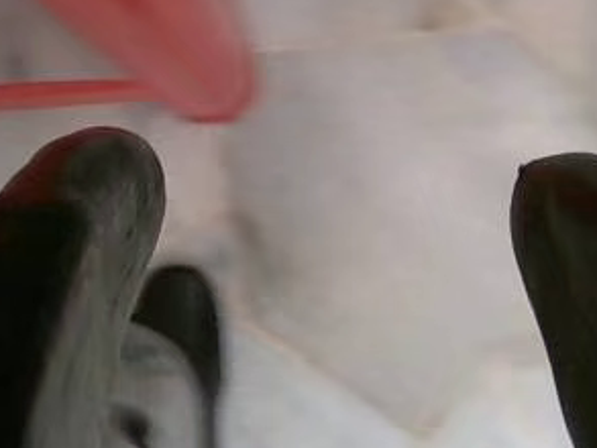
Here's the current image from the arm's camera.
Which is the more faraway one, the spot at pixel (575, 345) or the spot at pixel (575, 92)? spot at pixel (575, 92)
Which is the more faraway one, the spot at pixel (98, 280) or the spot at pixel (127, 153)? spot at pixel (127, 153)
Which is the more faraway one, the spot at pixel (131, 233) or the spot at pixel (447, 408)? spot at pixel (447, 408)
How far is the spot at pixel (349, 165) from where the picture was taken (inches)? 25.4
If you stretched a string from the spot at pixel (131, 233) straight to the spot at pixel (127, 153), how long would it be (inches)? 0.4
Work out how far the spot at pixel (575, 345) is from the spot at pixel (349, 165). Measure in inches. 22.0
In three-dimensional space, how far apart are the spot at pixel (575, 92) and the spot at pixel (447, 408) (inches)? 10.7
